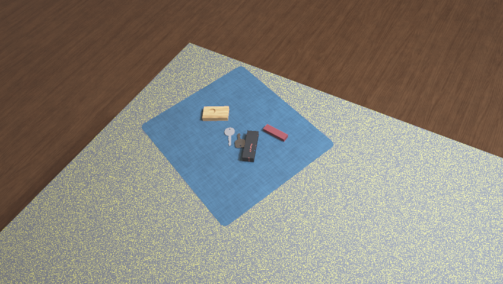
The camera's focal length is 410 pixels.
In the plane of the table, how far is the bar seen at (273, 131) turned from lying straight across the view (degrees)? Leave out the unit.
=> 36
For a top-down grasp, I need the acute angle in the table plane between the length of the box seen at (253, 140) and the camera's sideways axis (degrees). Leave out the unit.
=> 81
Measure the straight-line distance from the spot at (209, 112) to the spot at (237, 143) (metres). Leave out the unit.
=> 0.13
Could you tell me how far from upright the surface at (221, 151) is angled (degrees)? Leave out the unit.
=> 90
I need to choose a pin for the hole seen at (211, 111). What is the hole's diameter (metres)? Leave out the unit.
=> 0.02
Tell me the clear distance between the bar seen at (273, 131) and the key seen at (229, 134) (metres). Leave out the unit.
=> 0.07
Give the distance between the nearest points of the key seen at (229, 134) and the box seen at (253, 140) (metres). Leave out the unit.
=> 0.03
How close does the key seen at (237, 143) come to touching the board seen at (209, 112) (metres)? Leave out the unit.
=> 0.05
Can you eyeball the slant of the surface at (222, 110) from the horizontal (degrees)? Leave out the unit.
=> 0
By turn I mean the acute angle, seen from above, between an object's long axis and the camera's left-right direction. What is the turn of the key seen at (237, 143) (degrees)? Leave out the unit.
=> 84
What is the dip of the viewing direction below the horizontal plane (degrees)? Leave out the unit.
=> 54
